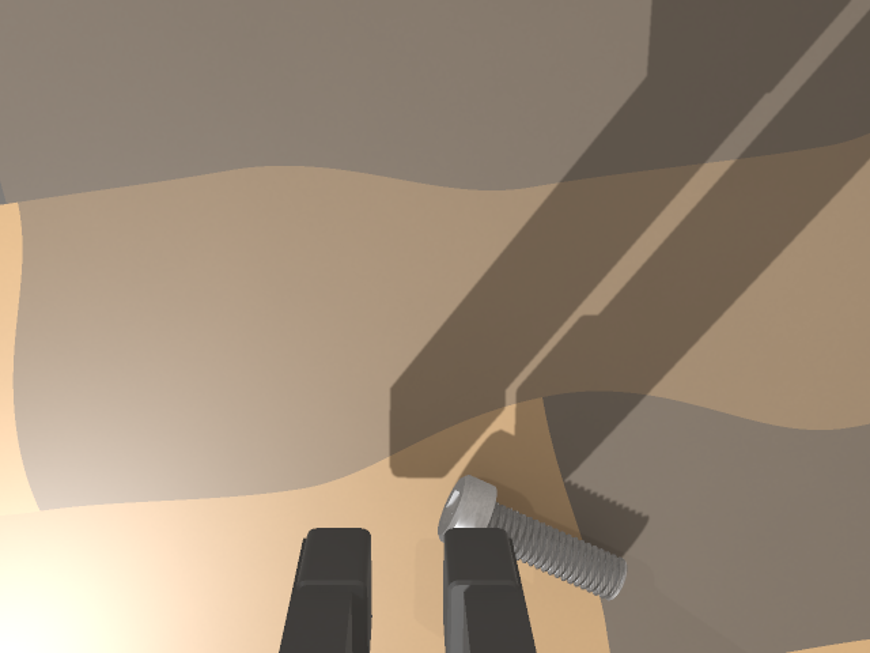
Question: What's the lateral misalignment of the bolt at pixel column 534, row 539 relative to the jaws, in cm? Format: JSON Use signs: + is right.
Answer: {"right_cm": 2.2}

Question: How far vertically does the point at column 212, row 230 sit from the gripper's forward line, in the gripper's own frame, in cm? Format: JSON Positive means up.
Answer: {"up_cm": 5.2}

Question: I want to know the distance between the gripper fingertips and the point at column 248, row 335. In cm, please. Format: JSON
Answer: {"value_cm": 4.9}

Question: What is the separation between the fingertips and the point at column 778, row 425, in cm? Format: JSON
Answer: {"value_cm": 7.0}

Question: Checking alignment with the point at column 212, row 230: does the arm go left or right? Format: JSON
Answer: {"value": "left"}

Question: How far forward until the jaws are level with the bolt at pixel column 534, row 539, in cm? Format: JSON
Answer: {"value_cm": 1.2}

